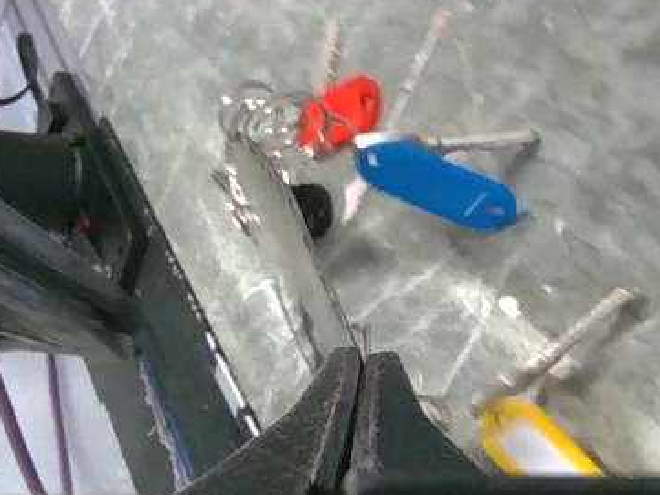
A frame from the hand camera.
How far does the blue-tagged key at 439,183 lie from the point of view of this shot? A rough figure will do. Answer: 22 centimetres
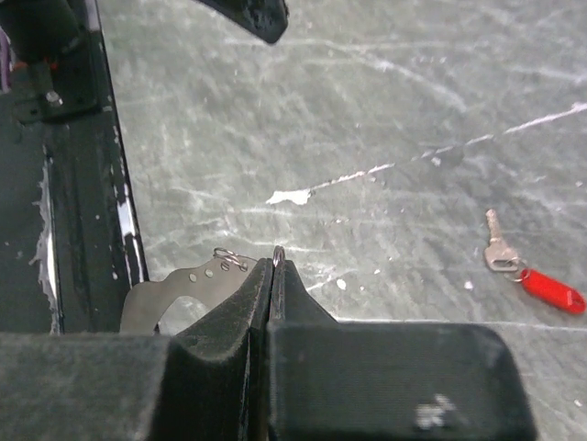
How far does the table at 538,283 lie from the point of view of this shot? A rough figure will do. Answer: 29 centimetres
